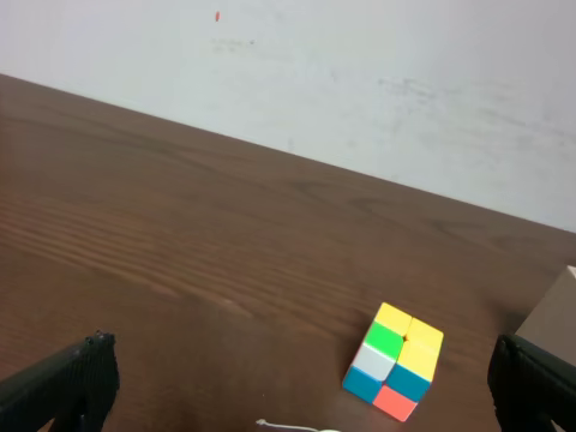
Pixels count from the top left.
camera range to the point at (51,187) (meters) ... 0.41
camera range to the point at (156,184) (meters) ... 0.46
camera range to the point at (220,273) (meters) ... 0.36
